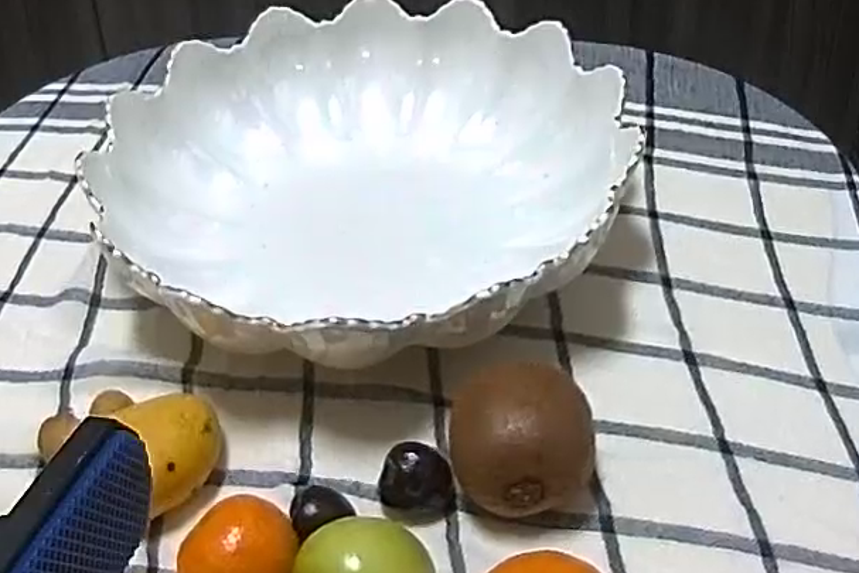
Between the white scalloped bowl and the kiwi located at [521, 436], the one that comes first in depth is the kiwi.
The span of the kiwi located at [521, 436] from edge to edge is 5.3 centimeters.
